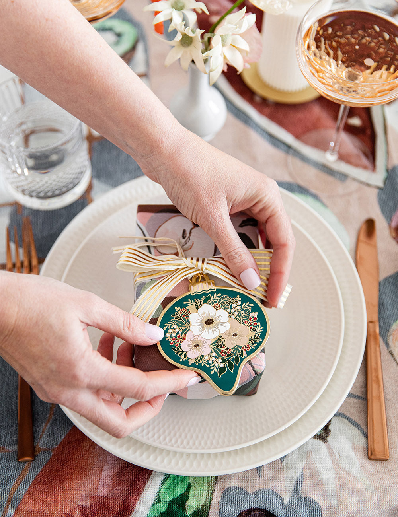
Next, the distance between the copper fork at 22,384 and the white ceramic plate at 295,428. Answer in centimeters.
~23cm
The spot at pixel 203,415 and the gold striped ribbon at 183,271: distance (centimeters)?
~11cm
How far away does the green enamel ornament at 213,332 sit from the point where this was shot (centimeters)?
~49cm
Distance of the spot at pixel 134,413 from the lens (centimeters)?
~46cm
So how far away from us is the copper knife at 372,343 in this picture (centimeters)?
~54cm
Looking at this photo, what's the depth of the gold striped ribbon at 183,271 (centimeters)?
~50cm
